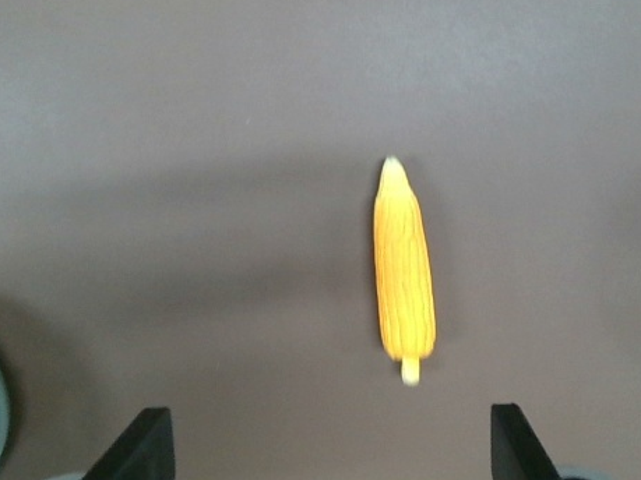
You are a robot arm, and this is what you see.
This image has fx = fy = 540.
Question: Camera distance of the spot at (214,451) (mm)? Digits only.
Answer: 572

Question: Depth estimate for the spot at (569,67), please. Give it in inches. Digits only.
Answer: 17.6

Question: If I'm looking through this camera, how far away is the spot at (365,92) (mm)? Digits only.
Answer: 469

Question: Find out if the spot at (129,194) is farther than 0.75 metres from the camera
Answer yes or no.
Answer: no

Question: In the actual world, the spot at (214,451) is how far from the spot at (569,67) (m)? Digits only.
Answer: 0.504

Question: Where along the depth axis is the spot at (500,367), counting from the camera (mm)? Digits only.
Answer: 523

